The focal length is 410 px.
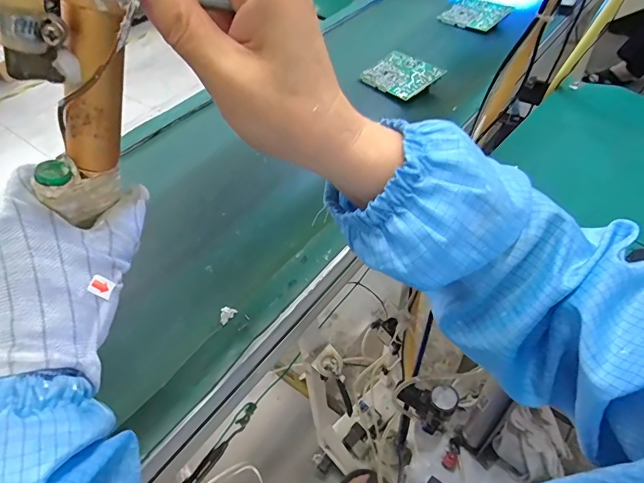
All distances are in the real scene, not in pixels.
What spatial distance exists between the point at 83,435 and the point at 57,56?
0.164 m

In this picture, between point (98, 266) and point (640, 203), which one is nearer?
point (98, 266)

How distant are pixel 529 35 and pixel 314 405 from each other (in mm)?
815

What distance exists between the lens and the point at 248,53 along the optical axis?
175 millimetres

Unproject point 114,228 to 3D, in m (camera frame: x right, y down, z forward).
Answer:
(-0.118, -0.008, 0.234)

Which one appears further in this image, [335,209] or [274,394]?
[274,394]

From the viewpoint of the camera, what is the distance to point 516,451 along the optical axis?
585 millimetres

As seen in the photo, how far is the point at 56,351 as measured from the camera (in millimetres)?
192

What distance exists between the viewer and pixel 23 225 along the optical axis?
0.204 meters

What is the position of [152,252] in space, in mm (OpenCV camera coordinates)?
(-236, 15, 572)

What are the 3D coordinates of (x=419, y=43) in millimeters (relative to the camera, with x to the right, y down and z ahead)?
(240, -486, 1008)

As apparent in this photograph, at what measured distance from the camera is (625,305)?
0.238 m

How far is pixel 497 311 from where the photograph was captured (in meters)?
0.268

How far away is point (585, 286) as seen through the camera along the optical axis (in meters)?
0.236

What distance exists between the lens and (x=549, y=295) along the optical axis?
9.43 inches

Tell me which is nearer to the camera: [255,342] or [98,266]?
[98,266]

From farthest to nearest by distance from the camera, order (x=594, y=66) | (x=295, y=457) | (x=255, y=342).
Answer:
(x=594, y=66) → (x=295, y=457) → (x=255, y=342)

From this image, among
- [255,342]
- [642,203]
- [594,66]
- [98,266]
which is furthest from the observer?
[594,66]

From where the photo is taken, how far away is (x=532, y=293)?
0.819ft

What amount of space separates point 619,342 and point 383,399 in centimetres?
92.2

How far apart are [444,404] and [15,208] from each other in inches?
22.06

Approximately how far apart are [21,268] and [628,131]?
2.868ft

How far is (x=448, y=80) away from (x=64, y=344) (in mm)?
1073
